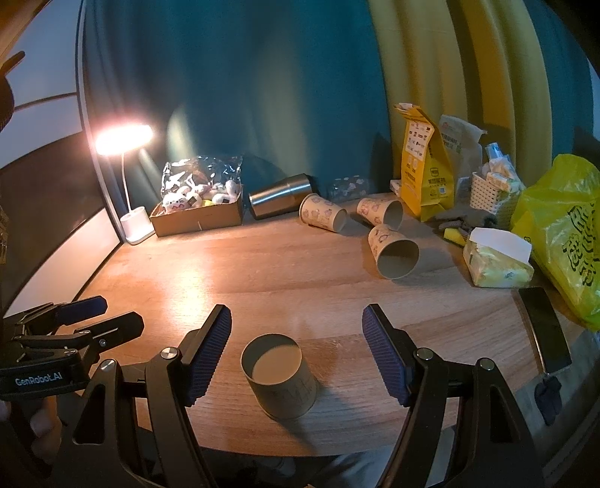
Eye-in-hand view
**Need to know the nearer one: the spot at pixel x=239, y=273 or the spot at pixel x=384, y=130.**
spot at pixel x=239, y=273

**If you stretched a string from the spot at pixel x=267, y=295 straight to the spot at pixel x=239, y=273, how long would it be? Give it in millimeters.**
83

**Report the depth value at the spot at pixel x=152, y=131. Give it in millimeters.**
484

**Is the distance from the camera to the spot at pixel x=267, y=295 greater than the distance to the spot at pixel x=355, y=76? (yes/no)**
no

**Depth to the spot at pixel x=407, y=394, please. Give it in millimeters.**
63

